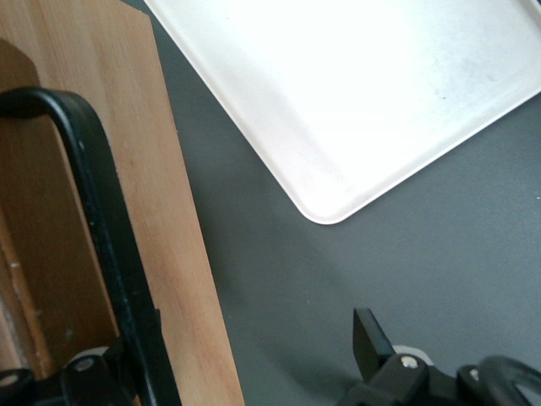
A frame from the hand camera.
I want to know how far the surface at (x=459, y=378) is from the camera. In inches, please. Format: JSON
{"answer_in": 3.5}
From where this photo was taken, how far away is the surface at (x=250, y=195)? In inches, please. Format: JSON
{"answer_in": 15.2}
What's the camera depth reading for the surface at (x=519, y=195)? In inches, please. Format: JSON
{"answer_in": 12.0}
Is the surface at (x=43, y=13) nearer than 2 in to the camera or not? Format: JSON
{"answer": false}
what's the real distance the surface at (x=43, y=13) to the surface at (x=14, y=221)
In inches, please. Format: JSON
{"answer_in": 3.5}
